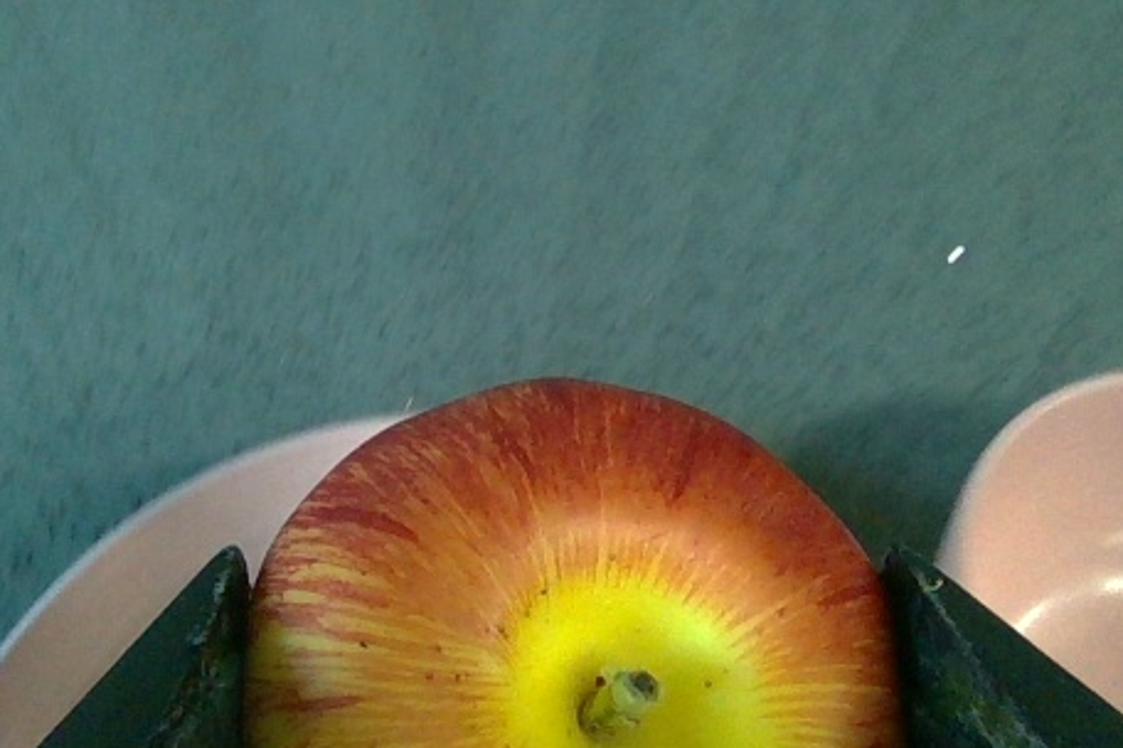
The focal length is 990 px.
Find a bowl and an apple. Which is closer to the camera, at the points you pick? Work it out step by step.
Bowl: pixel (1094, 527), depth ≈ 22.7 cm
Apple: pixel (570, 675), depth ≈ 8.5 cm
Compare the depths: 8.5 < 22.7
Closer to the camera: apple
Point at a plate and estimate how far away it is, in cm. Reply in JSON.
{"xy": [72, 636], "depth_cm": 19.7}
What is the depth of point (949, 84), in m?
0.363
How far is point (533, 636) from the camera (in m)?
0.085
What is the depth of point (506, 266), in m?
0.299
